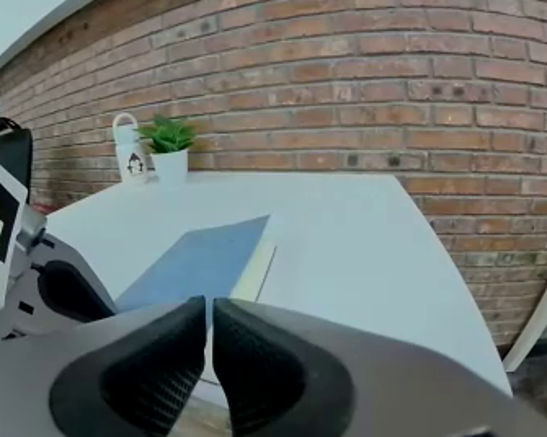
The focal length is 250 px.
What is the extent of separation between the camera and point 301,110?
2.103 ft

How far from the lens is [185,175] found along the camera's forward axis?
2.204 ft

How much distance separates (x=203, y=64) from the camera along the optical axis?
2.045 ft

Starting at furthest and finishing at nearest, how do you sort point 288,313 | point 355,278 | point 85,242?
1. point 85,242
2. point 355,278
3. point 288,313

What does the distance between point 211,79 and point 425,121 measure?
60.9 cm

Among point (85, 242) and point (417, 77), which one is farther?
point (417, 77)

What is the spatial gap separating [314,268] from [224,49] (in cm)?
63.2

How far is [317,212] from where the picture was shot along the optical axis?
496 mm

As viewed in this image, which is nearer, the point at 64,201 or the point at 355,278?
the point at 355,278

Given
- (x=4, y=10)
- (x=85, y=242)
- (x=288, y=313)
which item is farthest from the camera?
(x=4, y=10)

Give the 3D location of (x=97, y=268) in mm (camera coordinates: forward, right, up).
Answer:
(319, -264, -88)

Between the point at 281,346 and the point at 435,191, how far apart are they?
0.751 meters

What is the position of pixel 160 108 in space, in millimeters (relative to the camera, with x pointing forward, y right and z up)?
(711, -370, 369)

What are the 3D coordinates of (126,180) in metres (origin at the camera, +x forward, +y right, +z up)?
(0.650, -0.441, 0.107)

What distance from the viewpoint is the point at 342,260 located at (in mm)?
357

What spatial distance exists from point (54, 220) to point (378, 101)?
86.9cm

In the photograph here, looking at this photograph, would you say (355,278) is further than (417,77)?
No

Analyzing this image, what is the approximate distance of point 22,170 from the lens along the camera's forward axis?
0.647 m

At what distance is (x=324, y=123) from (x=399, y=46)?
281 mm

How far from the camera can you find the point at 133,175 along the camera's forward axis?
64.5cm

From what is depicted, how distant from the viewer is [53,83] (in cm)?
74.1

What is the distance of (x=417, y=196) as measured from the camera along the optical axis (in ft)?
2.232

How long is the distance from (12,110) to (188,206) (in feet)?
5.102
